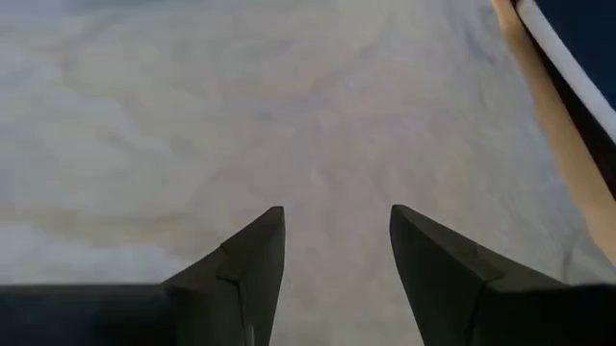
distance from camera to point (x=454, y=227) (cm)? The depth is 26.0 centimetres.
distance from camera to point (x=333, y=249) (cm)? The depth is 22.7 centimetres.
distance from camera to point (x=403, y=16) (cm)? The depth is 34.4 centimetres.
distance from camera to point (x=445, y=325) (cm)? The depth is 7.2 centimetres.
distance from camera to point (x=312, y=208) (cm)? The depth is 23.5 centimetres.
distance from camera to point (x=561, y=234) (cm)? The depth is 28.7 centimetres.
